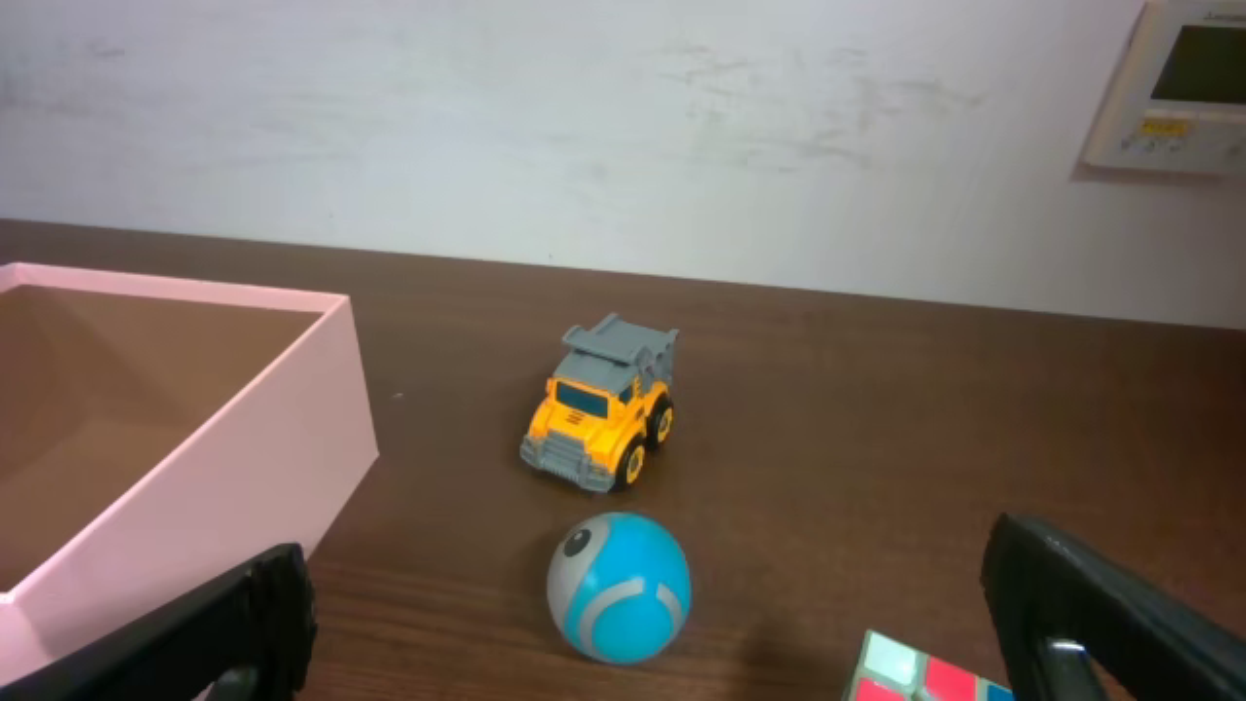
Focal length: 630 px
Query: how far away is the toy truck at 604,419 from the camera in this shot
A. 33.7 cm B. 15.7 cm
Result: A.
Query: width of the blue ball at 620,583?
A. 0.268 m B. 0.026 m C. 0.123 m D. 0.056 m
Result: D.
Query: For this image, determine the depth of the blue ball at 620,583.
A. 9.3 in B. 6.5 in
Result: A.
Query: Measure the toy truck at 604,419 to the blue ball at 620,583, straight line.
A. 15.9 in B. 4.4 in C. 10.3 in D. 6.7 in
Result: B.
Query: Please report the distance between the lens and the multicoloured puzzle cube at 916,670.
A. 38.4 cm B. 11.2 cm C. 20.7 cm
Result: C.
